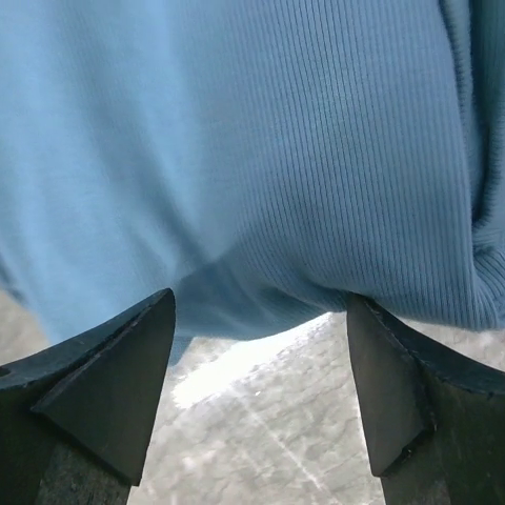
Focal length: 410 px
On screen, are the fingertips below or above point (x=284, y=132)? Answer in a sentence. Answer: The fingertips appear below point (x=284, y=132) in the photo.
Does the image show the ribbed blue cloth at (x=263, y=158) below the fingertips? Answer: No.
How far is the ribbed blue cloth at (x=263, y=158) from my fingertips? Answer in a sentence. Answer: From the fingertips, the distance to the ribbed blue cloth at (x=263, y=158) comes to 52mm.
